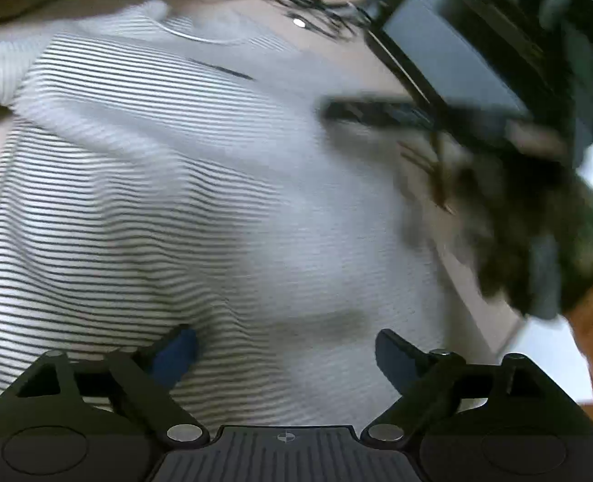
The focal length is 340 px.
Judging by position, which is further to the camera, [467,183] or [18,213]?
[467,183]

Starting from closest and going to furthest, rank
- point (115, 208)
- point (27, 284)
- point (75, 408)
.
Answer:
point (75, 408), point (27, 284), point (115, 208)

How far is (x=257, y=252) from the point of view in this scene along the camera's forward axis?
0.198m

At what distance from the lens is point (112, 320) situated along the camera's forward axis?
14.0 centimetres

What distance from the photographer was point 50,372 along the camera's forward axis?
0.242ft

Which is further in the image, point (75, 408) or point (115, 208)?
point (115, 208)

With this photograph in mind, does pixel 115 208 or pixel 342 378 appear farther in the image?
pixel 342 378

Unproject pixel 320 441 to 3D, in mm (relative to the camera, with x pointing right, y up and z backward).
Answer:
(5, -39, -58)

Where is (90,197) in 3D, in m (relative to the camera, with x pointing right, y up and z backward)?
(-0.112, 0.025, -0.162)

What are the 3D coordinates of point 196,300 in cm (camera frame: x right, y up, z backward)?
(-4.9, -2.9, -16.3)

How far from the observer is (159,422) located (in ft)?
0.201

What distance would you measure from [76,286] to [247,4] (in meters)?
0.411

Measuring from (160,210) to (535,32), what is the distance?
18.51 inches

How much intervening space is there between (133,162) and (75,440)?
6.55 inches

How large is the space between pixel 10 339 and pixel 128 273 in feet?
0.230

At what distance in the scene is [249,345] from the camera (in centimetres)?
16.7

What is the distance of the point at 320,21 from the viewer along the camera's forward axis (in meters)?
0.441

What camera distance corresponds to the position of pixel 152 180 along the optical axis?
18.0 centimetres

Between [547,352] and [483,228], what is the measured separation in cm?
29.9

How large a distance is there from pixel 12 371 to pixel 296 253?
0.172 meters

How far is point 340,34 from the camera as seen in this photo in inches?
17.87

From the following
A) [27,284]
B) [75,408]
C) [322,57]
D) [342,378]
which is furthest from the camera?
[322,57]

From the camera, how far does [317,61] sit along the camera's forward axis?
14.48 inches
